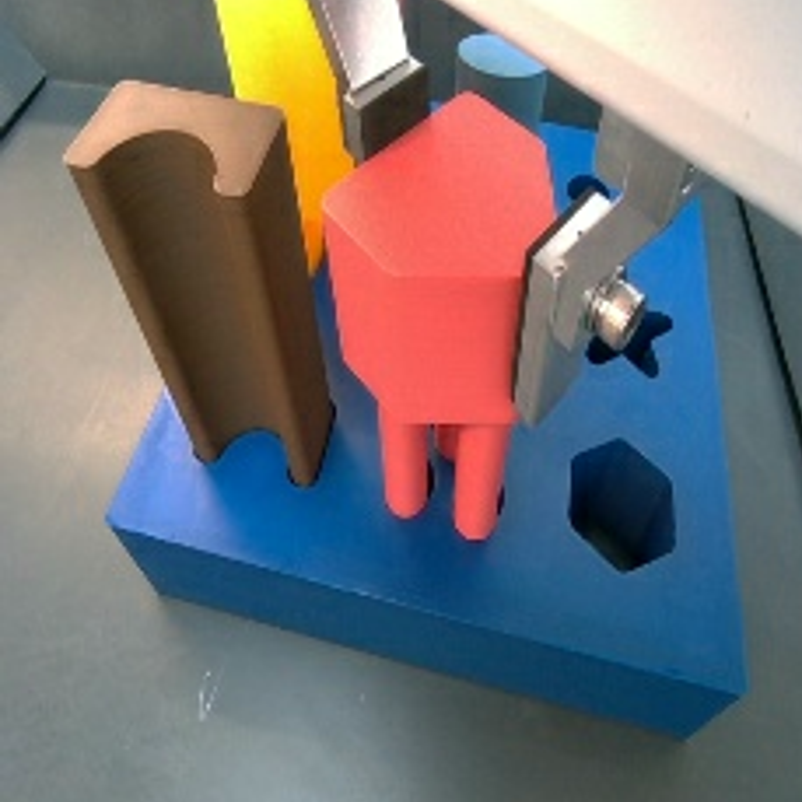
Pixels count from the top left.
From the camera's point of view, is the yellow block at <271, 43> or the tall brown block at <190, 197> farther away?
The yellow block
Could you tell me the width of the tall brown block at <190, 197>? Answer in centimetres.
5.2 cm
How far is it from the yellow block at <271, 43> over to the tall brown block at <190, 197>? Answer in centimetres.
6.6 cm
